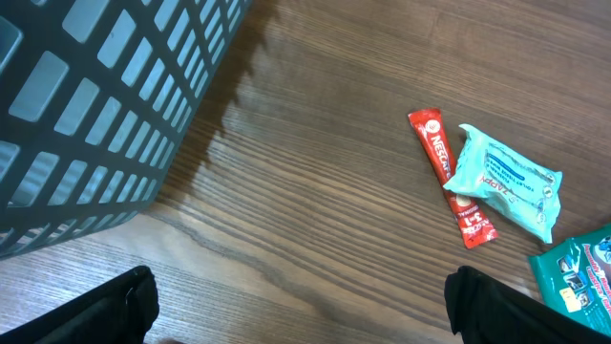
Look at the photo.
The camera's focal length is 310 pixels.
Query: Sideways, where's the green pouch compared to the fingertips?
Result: Roughly 0.270 m to the right.
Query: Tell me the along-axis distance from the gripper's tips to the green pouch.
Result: I'd say 0.168 m.
